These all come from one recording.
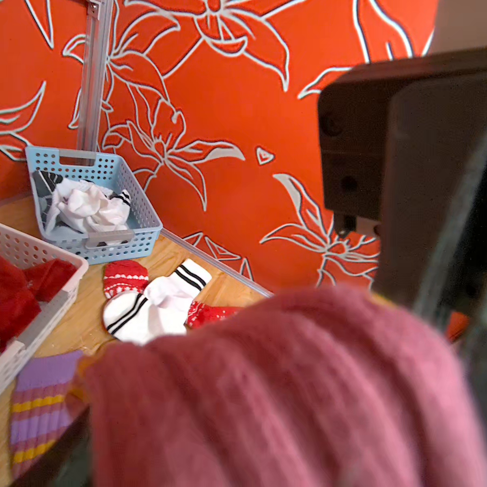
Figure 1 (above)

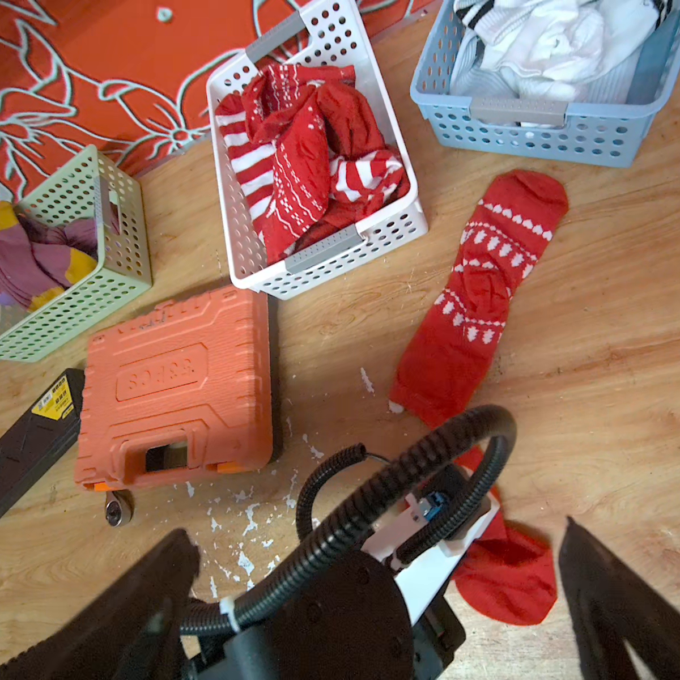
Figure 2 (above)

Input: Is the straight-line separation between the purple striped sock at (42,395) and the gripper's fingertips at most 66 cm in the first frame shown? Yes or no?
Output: Yes
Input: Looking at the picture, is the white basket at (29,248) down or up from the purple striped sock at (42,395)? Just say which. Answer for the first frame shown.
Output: Up
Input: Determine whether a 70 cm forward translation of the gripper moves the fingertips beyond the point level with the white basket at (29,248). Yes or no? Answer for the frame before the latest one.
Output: Yes
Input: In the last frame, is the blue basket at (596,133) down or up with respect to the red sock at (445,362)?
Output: Up
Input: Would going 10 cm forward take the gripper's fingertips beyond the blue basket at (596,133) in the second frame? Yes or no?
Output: No
